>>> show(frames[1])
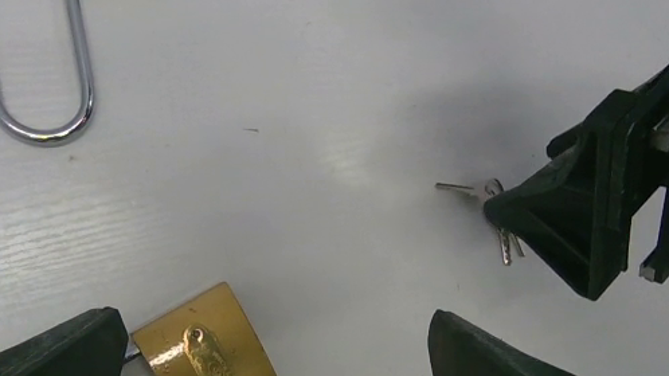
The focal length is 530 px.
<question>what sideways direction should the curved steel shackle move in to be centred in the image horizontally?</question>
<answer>right</answer>
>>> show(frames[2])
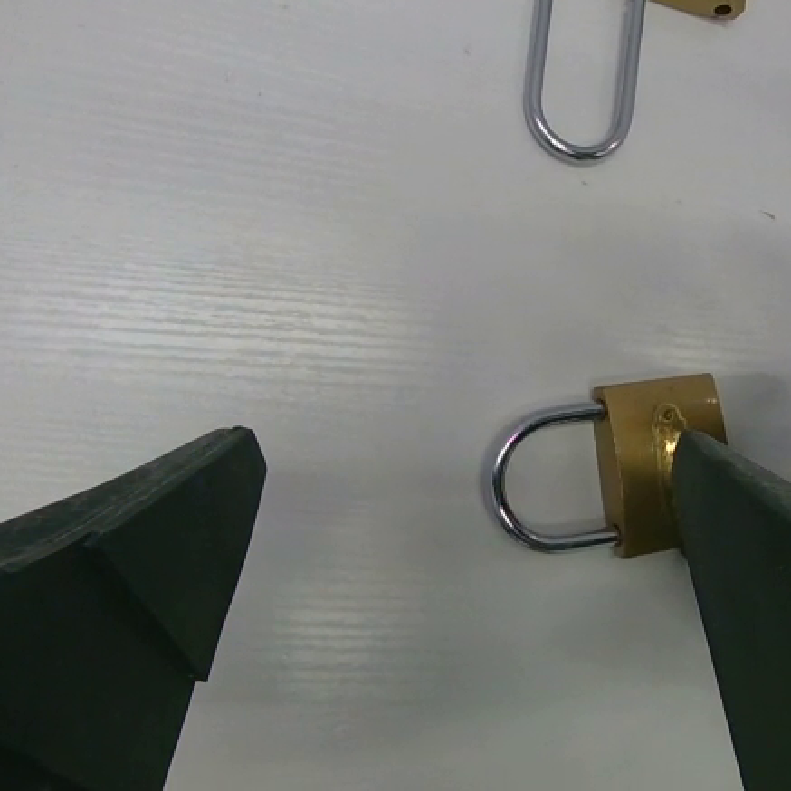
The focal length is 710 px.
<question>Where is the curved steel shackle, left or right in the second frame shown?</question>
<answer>right</answer>
